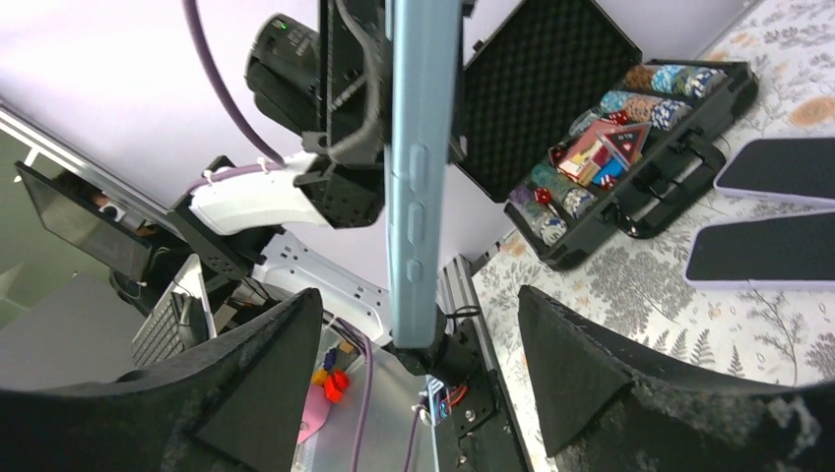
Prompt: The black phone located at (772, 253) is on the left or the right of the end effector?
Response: Right

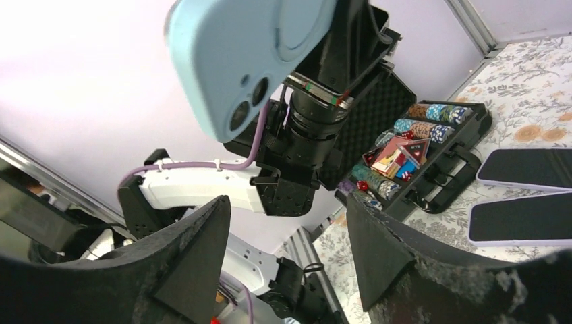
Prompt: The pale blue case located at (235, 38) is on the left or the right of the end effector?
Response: Left

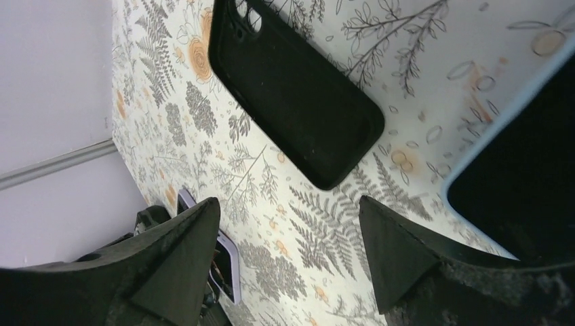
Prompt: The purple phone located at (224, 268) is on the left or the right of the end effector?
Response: Left

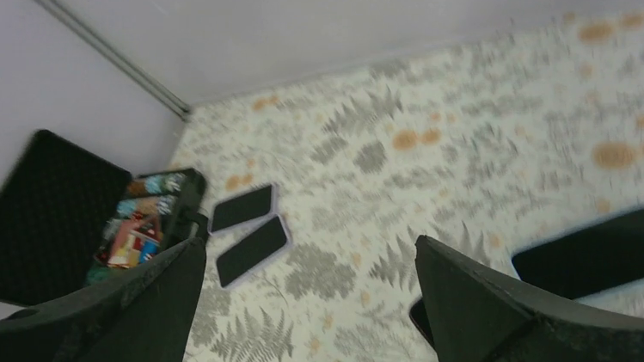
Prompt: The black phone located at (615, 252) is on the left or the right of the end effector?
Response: Right

